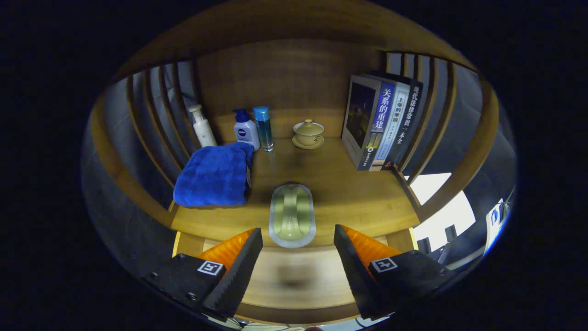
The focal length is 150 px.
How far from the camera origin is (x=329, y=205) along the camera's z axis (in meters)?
0.255

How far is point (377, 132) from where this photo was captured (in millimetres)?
252

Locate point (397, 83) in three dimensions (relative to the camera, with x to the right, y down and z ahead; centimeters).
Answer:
(17.4, -16.7, 17.1)

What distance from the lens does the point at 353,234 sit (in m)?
0.117

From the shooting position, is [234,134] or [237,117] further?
[234,134]

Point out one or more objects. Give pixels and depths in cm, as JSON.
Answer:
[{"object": "white pump bottle", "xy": [202, 126], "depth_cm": 32.4}, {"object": "slim blue bottle", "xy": [264, 128], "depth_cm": 35.4}, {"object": "folded blue towel", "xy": [215, 177], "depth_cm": 24.3}, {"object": "saucer", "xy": [311, 147], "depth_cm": 38.9}, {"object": "pale green oval dish", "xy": [292, 215], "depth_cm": 19.1}, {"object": "wooden countertop", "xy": [349, 197], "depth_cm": 26.4}]

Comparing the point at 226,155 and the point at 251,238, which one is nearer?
the point at 251,238

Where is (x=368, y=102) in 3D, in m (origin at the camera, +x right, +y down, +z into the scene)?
(0.139, -0.145, 0.242)

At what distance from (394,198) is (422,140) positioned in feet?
0.515

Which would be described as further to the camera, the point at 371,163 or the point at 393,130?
the point at 371,163

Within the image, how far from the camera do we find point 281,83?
34.2 cm

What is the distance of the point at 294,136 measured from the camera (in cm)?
42.9

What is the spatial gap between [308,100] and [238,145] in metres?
0.241

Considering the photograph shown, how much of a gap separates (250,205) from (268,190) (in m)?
0.052

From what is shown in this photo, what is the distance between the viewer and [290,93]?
14.33 inches

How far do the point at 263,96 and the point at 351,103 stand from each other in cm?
24.3

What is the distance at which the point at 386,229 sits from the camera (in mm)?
201

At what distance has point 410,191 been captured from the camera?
9.49 inches
